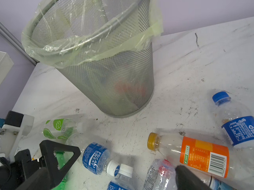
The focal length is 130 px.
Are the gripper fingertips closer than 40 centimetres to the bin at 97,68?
Yep
